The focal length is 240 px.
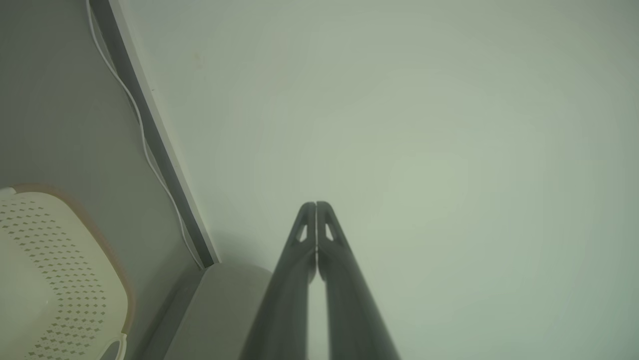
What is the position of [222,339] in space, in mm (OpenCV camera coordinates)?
(-234, 353, 560)

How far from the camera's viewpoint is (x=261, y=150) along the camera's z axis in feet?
2.185

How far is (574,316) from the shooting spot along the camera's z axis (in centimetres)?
94.1

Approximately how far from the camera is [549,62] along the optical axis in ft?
1.722

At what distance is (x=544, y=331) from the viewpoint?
1.004 m

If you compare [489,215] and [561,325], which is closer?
[489,215]

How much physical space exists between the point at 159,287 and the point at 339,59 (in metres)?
0.783

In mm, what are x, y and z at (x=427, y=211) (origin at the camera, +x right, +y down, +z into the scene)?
(324, 64, 743)

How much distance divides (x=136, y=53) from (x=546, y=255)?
1.341 meters

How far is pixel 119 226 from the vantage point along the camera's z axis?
0.565 metres

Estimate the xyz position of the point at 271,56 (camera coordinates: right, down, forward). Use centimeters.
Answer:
(-11.5, -30.4, 54.8)

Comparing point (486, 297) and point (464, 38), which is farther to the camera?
point (486, 297)

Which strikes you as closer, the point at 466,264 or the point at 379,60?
the point at 379,60

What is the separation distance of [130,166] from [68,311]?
35.4cm

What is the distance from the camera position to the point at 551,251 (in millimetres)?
783

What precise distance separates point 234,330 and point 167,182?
465mm

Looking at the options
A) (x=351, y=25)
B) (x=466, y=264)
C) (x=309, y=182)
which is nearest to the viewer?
(x=351, y=25)

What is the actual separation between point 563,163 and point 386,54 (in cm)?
57.6

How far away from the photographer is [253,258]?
0.883 m

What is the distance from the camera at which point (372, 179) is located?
698 mm

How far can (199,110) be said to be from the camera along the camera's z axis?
0.616 meters

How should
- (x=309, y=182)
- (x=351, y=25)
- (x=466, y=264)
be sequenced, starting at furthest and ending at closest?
(x=466, y=264) → (x=309, y=182) → (x=351, y=25)

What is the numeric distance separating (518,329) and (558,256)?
0.448m
